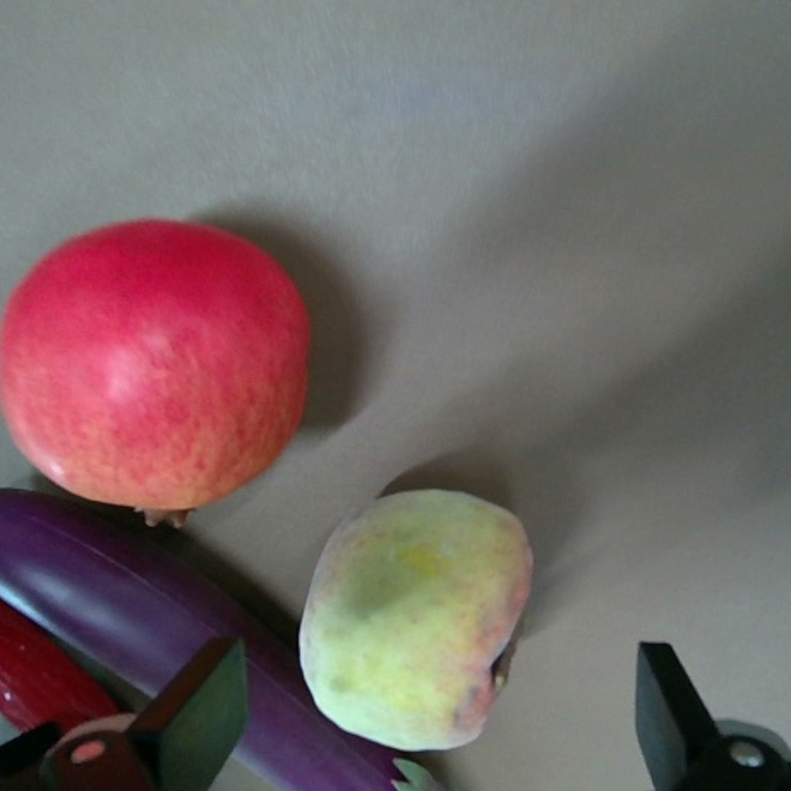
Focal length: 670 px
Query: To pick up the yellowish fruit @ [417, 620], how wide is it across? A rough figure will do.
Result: Around 6 cm, I'd say.
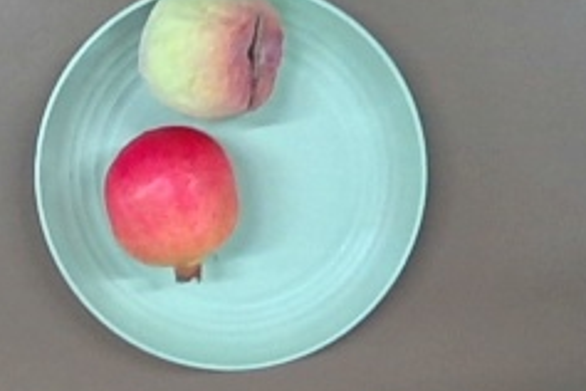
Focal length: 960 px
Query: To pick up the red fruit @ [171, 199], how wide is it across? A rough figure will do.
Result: Around 7 cm, I'd say.
